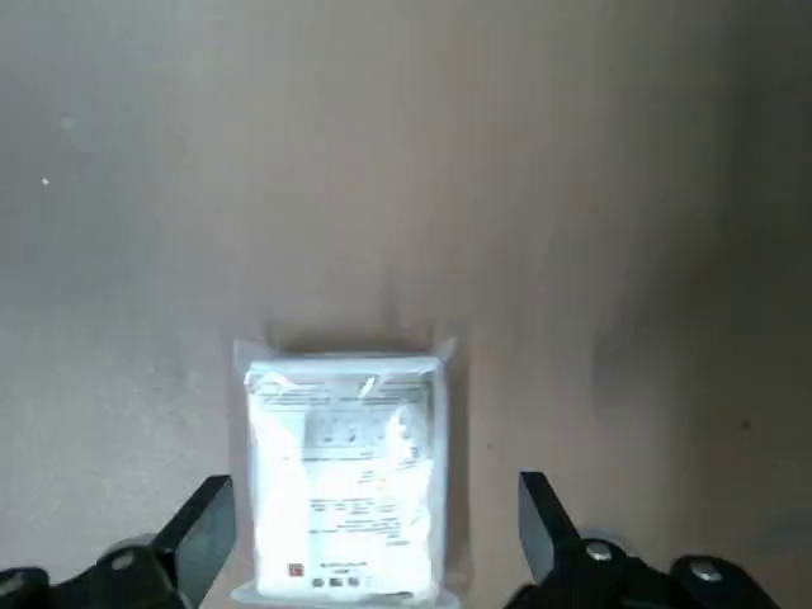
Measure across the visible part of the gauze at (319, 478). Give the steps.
Real size ≈ 7.8 cm
Endpoints: (250, 478), (447, 478)
Size in pixels = 447 − 250 = 197 px
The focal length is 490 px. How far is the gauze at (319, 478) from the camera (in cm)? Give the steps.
Depth = focal length × real size / size in pixels = 490 × 7.8 / 197 = 19.4 cm
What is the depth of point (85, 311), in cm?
20.2
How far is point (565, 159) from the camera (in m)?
0.189
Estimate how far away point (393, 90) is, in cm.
18.8
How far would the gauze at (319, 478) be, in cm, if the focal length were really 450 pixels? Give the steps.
Depth = focal length × real size / size in pixels = 450 × 7.8 / 197 = 17.8 cm
